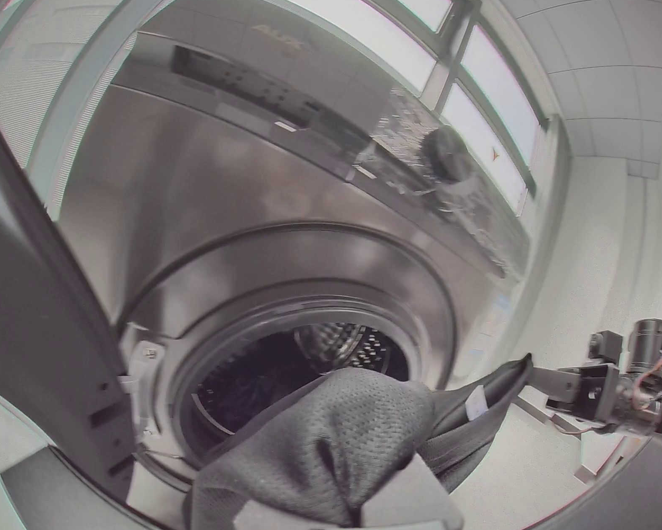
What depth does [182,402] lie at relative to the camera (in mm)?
164

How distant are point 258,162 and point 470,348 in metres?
0.381

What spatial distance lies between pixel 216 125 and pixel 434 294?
0.869 feet

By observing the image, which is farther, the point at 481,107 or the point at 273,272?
the point at 481,107

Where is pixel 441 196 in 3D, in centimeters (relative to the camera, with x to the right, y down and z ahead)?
(10.7, -6.8, 19.3)

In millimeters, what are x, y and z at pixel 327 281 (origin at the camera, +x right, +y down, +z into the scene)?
(-3, 15, 192)

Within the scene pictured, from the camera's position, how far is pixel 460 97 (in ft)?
3.325

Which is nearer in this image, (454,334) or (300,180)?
(300,180)

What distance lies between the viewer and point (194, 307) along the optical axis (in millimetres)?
156

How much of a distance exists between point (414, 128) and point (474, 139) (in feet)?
4.946

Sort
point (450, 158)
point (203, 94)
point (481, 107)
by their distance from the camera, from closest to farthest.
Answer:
point (203, 94)
point (450, 158)
point (481, 107)

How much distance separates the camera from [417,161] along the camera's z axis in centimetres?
17.5

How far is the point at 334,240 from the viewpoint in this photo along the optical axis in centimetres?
18.1

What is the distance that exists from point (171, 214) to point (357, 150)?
144mm

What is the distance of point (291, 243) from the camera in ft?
0.558

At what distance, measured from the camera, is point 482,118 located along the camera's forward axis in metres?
1.122

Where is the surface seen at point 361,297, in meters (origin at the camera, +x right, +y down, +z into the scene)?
(0.029, 0.031, 0.206)

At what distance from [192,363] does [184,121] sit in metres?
0.189

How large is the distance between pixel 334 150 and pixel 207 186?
0.313ft

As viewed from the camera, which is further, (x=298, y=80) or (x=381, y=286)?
(x=381, y=286)

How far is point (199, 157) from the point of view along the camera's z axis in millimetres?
129

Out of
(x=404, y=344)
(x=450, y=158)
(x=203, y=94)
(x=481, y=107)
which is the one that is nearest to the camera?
(x=203, y=94)

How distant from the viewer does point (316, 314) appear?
18.9 centimetres
